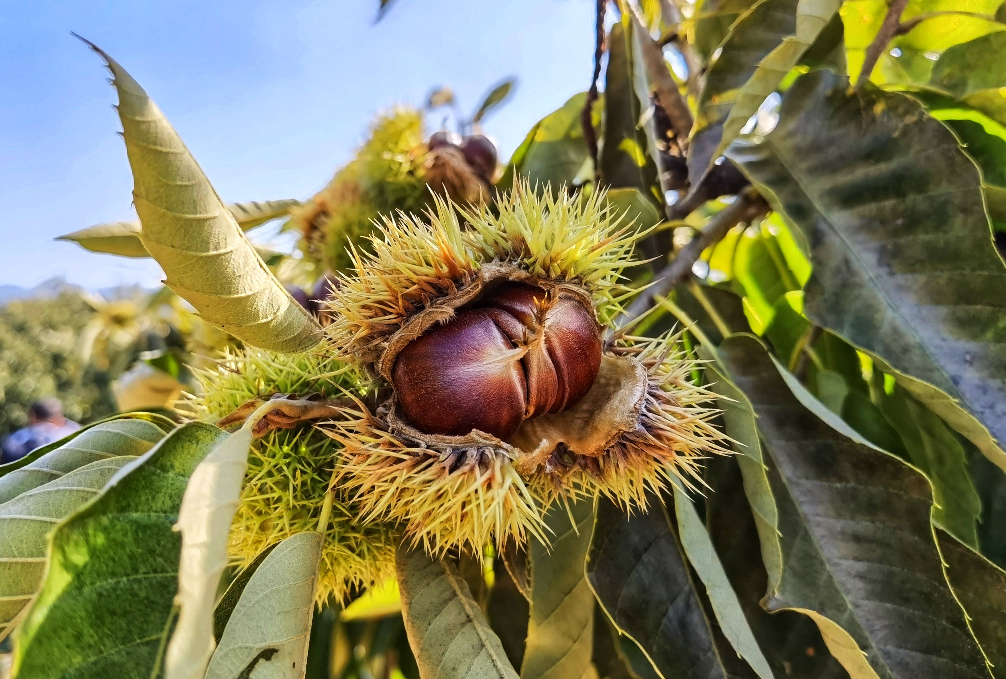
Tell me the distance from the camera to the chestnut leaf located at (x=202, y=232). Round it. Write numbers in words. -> Six inches.
